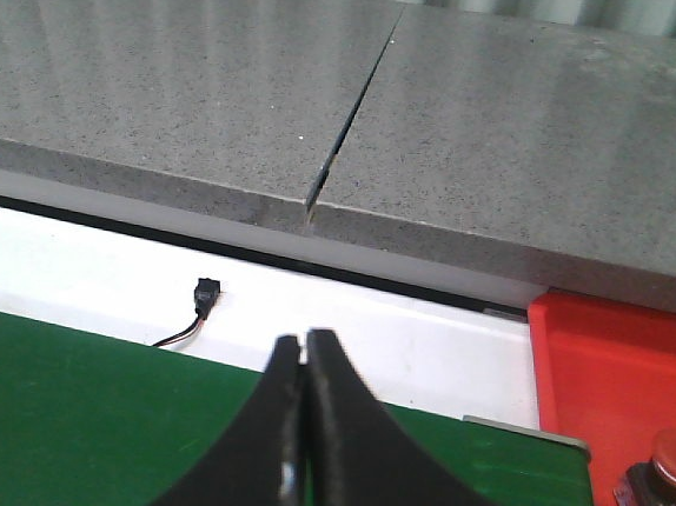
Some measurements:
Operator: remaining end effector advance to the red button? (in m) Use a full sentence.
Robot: To be level with the red button, the gripper must still advance 0.193 meters.
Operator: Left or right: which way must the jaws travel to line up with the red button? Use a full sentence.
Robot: In the photo, the red button is found to the right of the gripper.
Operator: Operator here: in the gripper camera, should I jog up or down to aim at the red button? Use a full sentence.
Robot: To aim directly at the red button, the end effector must shift, in its own camera frame, down.
